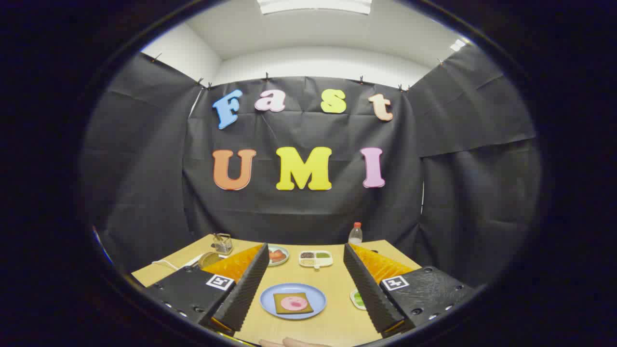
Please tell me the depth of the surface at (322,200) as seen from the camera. 98.2 cm or so.
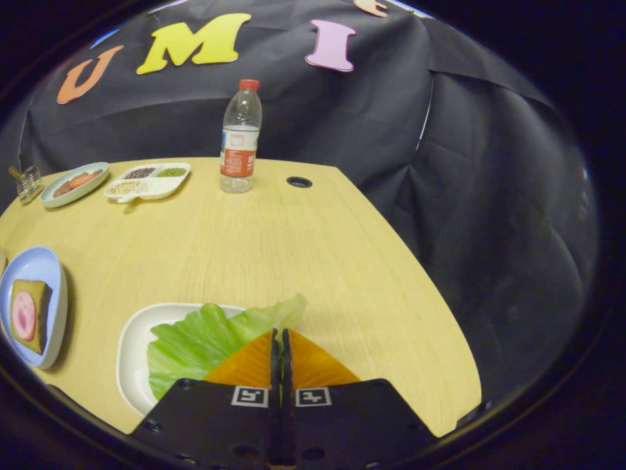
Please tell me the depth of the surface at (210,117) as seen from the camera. 49.7 cm or so.
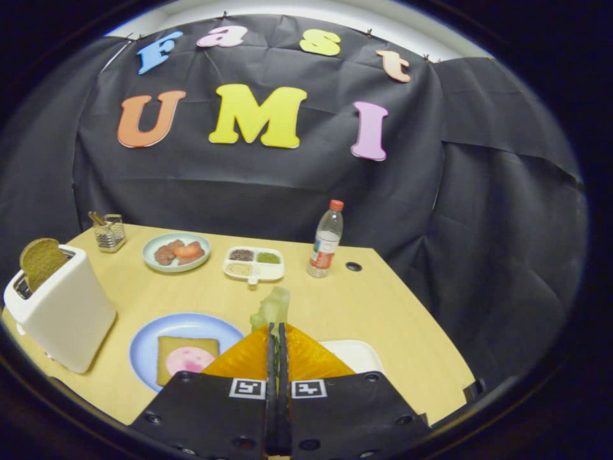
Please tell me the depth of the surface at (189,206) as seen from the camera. 72.3 cm or so.
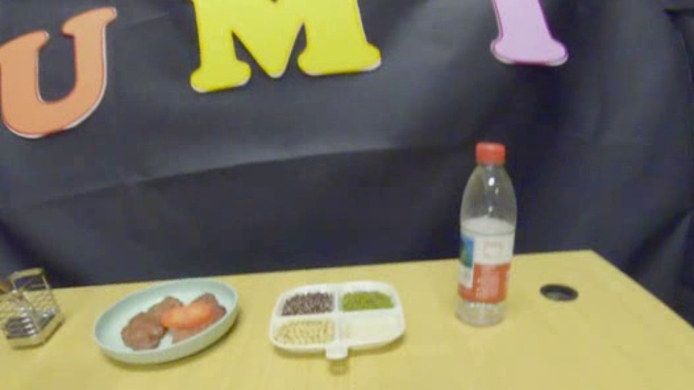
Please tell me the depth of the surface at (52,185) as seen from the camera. 73.7 cm or so.
